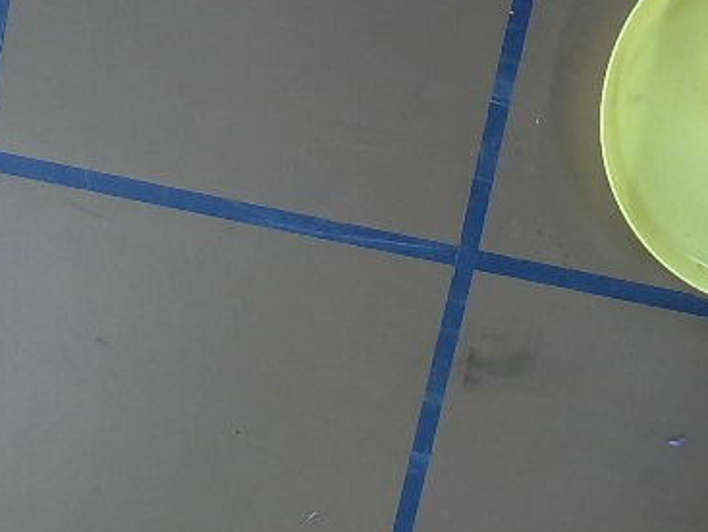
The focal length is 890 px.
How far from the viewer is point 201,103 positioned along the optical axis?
16.78 inches

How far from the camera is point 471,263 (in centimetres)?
44.1

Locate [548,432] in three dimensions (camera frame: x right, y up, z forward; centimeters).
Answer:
(9.9, -8.5, 45.4)

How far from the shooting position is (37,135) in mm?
426

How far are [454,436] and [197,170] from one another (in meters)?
0.184

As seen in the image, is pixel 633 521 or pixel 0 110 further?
pixel 633 521

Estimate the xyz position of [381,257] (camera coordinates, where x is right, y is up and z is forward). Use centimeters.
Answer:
(1.3, 0.4, 43.9)

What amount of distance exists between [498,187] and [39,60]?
228 mm

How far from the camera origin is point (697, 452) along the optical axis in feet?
1.504

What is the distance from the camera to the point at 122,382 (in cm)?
44.4

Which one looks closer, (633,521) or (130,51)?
(130,51)

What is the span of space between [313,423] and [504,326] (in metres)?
0.107

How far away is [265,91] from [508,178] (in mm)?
125

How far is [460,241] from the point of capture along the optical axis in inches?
17.30

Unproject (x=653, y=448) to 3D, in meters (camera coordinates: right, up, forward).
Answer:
(0.153, -0.093, 0.457)

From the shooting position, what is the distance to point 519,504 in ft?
1.507

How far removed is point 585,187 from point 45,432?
294 mm

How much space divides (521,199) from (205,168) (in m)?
0.155

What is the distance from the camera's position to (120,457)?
449mm

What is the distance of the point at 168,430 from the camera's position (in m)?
0.448
